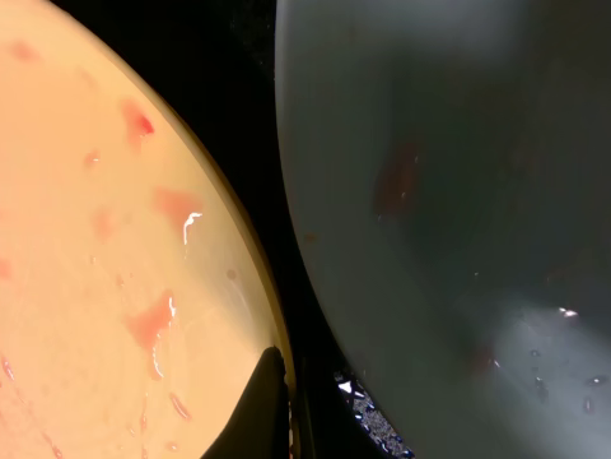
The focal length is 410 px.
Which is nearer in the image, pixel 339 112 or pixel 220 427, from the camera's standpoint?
pixel 339 112

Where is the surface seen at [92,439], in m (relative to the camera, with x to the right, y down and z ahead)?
(-0.066, 0.065, 0.123)

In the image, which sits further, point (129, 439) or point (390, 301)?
point (129, 439)

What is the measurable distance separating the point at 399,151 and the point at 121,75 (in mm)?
60

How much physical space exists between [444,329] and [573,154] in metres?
0.04

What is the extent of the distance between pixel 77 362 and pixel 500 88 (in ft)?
0.41

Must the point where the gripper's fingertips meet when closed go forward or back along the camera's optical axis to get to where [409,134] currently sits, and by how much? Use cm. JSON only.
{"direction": "back", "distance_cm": 2.4}

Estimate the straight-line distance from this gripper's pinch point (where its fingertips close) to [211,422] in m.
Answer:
0.03

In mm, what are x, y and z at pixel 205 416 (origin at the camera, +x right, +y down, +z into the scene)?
(-27, 50, 109)

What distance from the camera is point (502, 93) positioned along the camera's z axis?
68mm

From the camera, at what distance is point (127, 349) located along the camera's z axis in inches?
4.30

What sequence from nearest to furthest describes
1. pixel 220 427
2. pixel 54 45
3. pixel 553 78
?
1. pixel 553 78
2. pixel 54 45
3. pixel 220 427

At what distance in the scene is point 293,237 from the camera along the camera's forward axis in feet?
0.30

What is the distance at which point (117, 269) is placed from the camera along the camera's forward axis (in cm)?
10.2

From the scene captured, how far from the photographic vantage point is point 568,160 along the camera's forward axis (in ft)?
0.23

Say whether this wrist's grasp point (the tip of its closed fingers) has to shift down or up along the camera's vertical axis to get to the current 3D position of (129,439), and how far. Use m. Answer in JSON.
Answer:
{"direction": "down", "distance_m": 0.028}

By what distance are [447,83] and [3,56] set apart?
0.10 m

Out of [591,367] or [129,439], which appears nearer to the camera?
[591,367]

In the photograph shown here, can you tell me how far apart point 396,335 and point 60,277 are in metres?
0.09

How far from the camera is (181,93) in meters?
0.09

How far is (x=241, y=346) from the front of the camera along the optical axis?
0.10 metres

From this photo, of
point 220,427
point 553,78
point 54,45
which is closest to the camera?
point 553,78

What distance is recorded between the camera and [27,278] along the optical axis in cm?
11.0

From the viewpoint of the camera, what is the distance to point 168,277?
99 millimetres

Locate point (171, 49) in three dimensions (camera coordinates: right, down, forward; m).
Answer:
(-0.028, -0.038, 0.085)

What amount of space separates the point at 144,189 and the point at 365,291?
55 mm

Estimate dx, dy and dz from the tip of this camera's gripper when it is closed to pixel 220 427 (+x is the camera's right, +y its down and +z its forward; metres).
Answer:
(-0.017, 0.018, 0.014)
